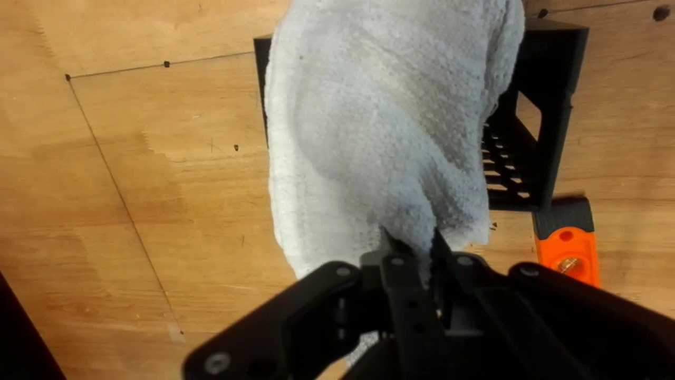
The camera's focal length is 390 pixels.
Question: What's the distance to the point at (453, 309) from the camera position?
Answer: 0.121 meters

Question: Which sits further from the lens, the point at (654, 39) or the point at (220, 276)?
Answer: the point at (220, 276)

Question: What's the distance from my viewpoint to the point at (639, 120)?
Answer: 0.274 meters

Question: Measure the point at (131, 30) to the point at (212, 195), straight line.
Answer: 0.155 meters

